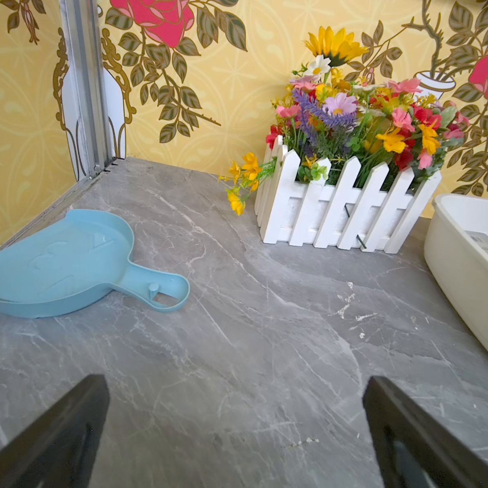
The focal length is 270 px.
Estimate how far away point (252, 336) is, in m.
0.251
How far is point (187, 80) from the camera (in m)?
0.455
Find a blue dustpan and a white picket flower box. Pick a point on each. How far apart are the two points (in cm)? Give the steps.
Blue dustpan: pixel (43, 278), depth ≈ 26.1 cm
White picket flower box: pixel (300, 212), depth ≈ 34.0 cm
Difference across the image ≈ 27.5 cm
Depth difference = 34.0 - 26.1 = 7.9 cm
Straight-line distance = sqrt(difference across the image^2 + depth difference^2) = sqrt(27.5^2 + 7.9^2) = 28.6 cm
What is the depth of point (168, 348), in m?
0.229
